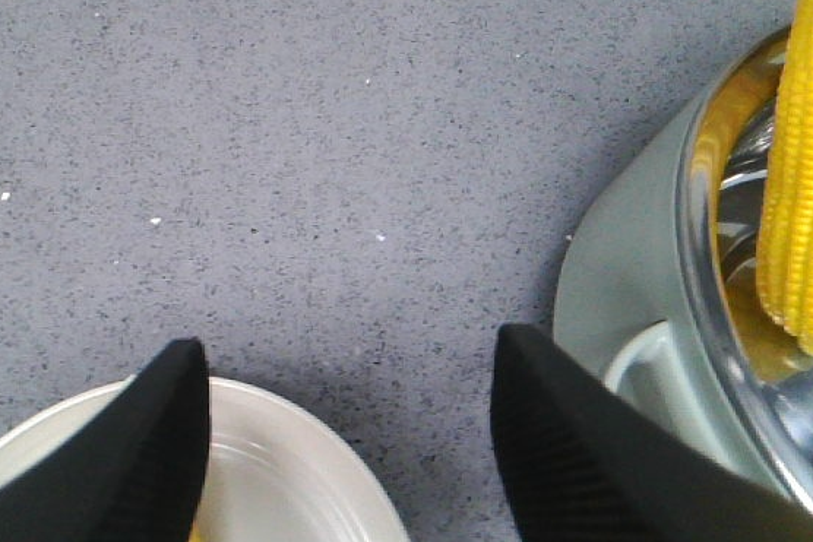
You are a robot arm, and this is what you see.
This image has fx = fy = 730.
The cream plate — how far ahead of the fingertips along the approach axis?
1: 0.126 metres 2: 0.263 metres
1: 0.126 metres
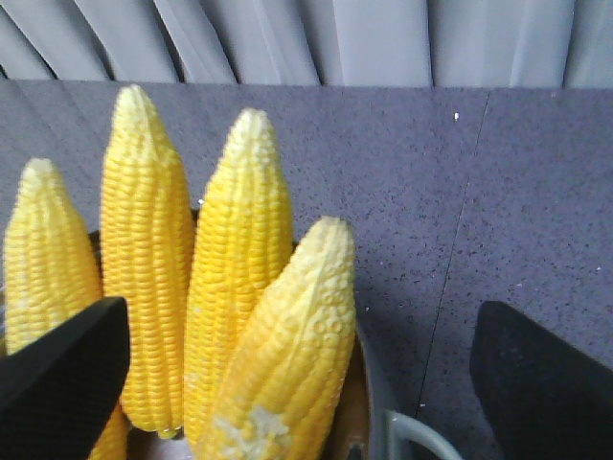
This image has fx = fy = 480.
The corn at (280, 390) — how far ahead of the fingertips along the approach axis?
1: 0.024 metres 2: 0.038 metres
2: 0.038 metres
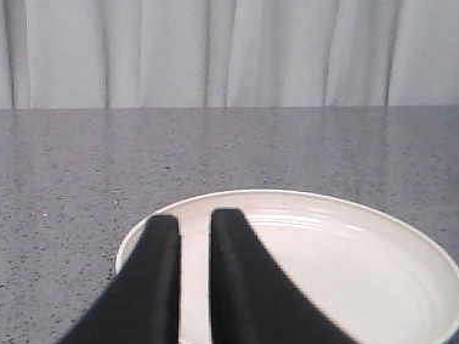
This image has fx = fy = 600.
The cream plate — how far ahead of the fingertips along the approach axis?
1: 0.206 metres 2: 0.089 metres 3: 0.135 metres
1: 0.206 metres
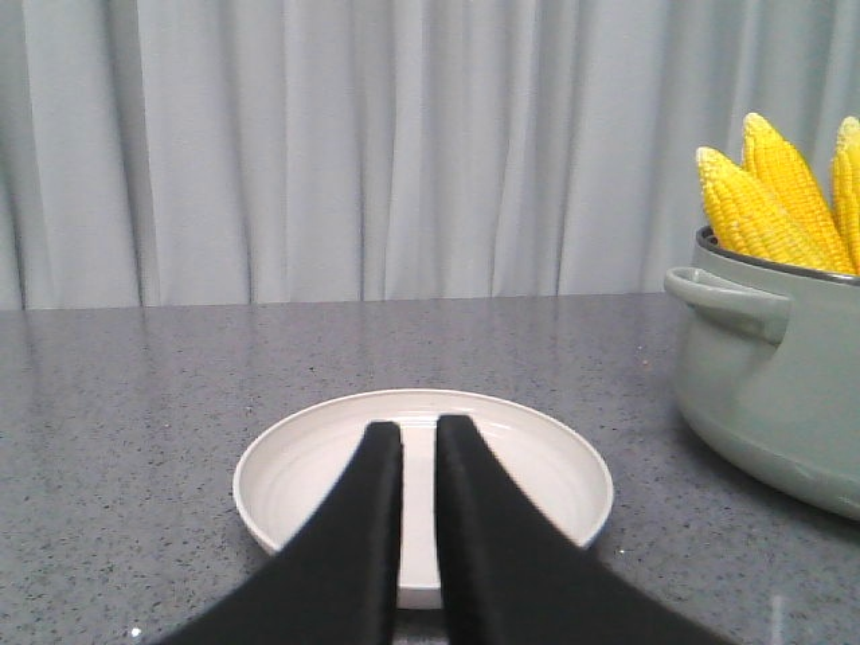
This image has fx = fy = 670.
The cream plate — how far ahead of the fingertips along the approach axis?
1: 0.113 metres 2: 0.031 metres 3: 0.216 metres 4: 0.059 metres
3: 0.216 metres
